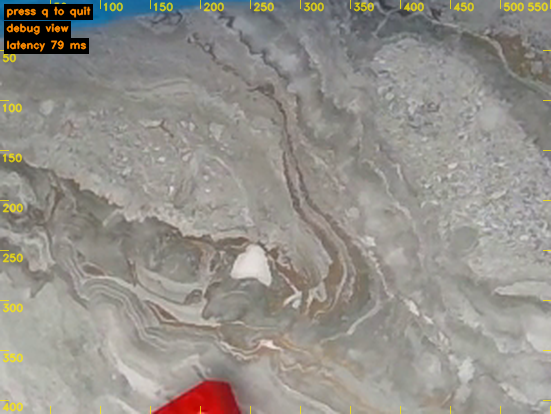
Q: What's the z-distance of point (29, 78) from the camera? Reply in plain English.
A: The distance from the camera to point (29, 78) is 17.3 inches.
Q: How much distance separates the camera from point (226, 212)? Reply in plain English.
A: The distance between the lens and point (226, 212) is 13.9 inches.
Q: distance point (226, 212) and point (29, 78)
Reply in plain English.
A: In the real scene, point (226, 212) and point (29, 78) are separated by 7.1 inches, point to point.
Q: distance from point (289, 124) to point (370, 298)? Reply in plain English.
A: The distance separating point (289, 124) and point (370, 298) is roughly 3.8 inches.
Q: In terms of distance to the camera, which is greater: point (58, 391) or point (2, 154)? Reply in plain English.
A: Comparing point (2, 154) and point (58, 391), the more distant object is point (2, 154).
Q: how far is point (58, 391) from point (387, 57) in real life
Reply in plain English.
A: The distance of point (387, 57) from point (58, 391) is about 9.3 inches.
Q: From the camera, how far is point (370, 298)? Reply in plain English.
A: The depth at point (370, 298) is 12.3 inches.
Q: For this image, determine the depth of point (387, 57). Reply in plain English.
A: Seen from the camera, point (387, 57) lies at a depth of 13.3 inches.
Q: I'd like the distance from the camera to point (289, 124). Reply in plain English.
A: Seen from the camera, point (289, 124) lies at a depth of 13.8 inches.
